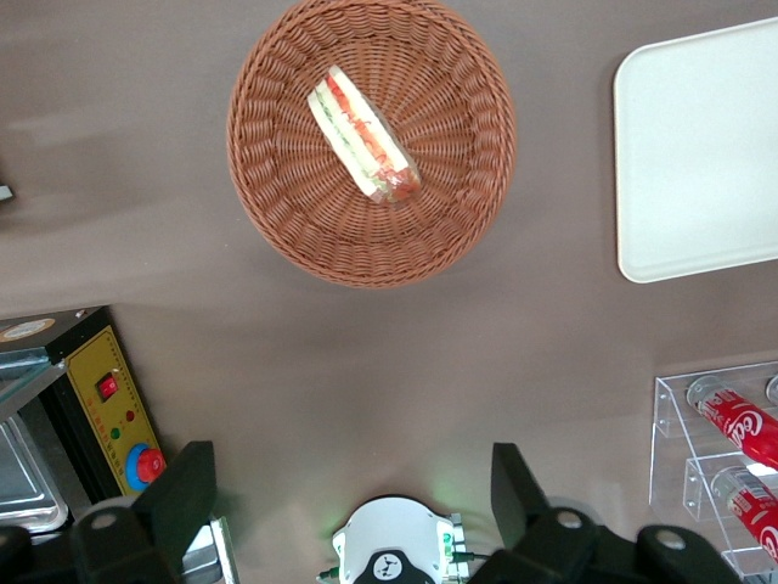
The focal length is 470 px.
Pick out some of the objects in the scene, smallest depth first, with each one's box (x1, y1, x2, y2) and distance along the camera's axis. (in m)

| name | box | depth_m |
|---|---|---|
| wrapped sandwich | [308, 66, 421, 203] | 0.430 |
| brown wicker basket | [227, 0, 515, 288] | 0.494 |
| black and yellow machine | [0, 307, 165, 515] | 0.511 |
| white plastic tray | [614, 18, 778, 282] | 0.517 |
| red soda bottle | [687, 376, 778, 470] | 0.529 |
| red soda bottle | [711, 467, 778, 562] | 0.554 |
| clear acrylic rack | [649, 361, 778, 583] | 0.682 |

